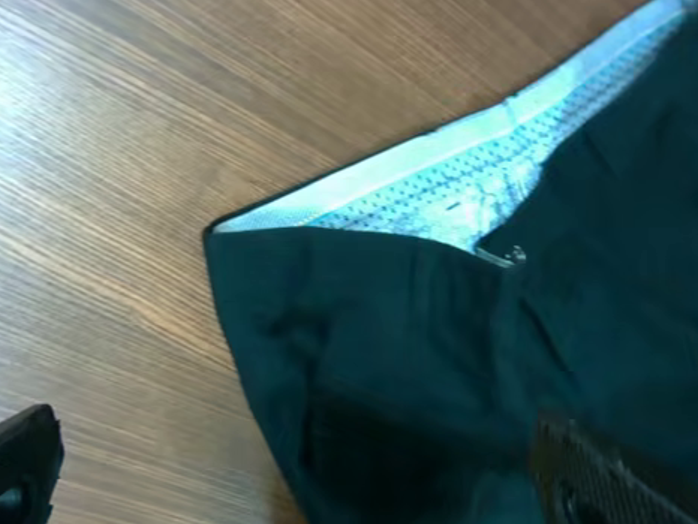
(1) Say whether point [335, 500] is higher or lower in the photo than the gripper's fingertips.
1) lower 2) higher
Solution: 1)
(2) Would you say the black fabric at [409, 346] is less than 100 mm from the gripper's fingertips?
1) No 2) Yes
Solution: 1)
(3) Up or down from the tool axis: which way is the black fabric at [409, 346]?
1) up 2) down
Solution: 2)
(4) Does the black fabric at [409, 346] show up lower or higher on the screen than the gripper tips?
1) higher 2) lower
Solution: 1)
